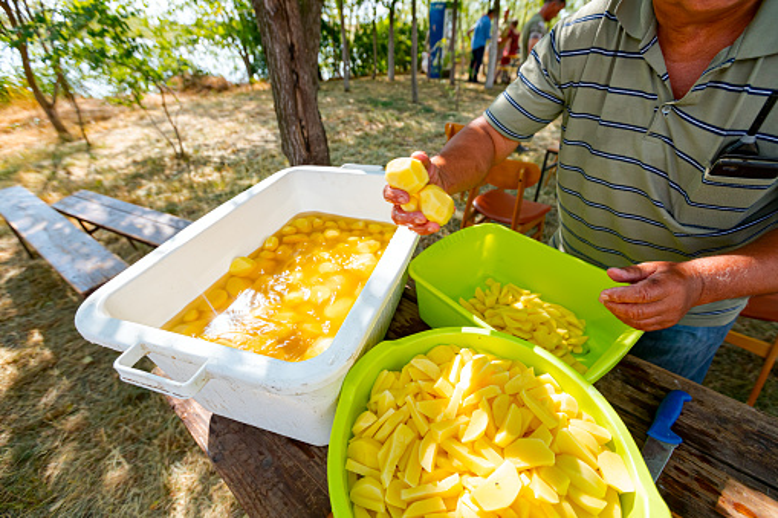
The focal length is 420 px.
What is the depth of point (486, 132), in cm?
82.7
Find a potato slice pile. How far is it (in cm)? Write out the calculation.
Position in the image: (531, 320)
Edge pixels: (476, 292), (586, 349)
Apparent size = √((586 - 476)² + (349 - 292)²) = 124 px
True size ≈ 20.2 cm
Depth = focal length · true size / apparent size = 420 · 20.2 / 124 = 68.4 cm
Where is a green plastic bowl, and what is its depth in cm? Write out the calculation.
Position in the image: (525, 272)
Edge pixels: (421, 254), (641, 333)
Apparent size = √((641 - 421)² + (333 - 254)²) = 234 px
True size ≈ 42.6 cm
Depth = focal length · true size / apparent size = 420 · 42.6 / 234 = 76.5 cm
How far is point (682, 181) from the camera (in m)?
0.642
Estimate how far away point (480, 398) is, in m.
0.493
